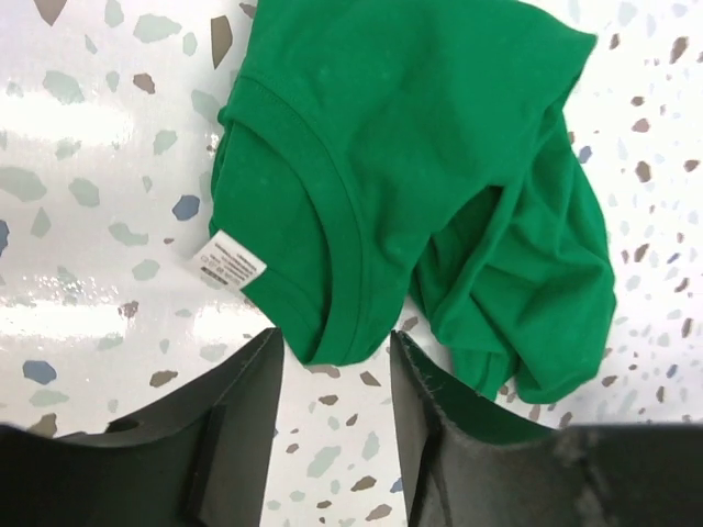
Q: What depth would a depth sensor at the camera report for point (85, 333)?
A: 22.6 centimeters
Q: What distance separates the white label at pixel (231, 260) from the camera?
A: 22.9 centimeters
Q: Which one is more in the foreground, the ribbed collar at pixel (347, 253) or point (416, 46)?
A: point (416, 46)
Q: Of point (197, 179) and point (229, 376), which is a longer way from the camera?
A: point (197, 179)
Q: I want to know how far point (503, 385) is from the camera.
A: 34.2 centimeters
